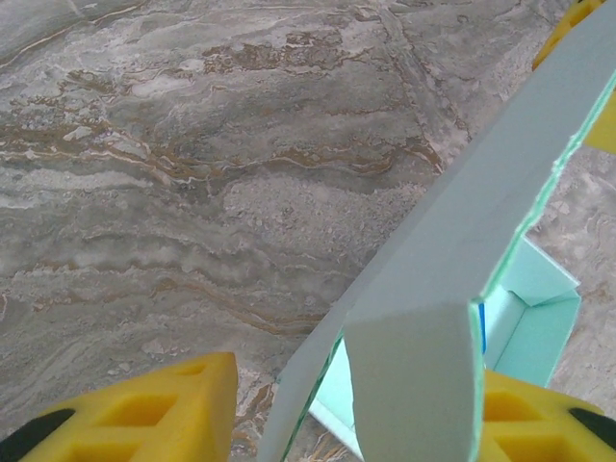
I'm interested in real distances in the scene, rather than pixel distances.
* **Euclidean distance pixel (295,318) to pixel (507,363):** 0.13 m
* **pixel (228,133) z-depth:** 0.26 m
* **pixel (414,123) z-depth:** 0.30 m
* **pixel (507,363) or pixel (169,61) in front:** pixel (507,363)
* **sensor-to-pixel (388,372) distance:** 0.06 m
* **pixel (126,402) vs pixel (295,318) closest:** pixel (126,402)
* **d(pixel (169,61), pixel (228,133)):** 0.07 m
